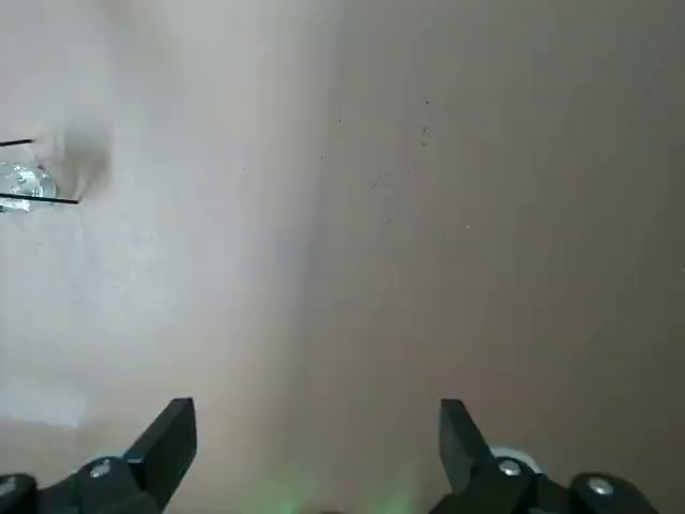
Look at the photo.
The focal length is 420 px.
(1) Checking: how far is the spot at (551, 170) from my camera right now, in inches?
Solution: around 22.3 inches
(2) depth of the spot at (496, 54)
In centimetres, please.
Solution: around 54.8 centimetres
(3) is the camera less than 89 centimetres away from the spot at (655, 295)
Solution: yes
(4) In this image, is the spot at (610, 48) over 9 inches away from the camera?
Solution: yes
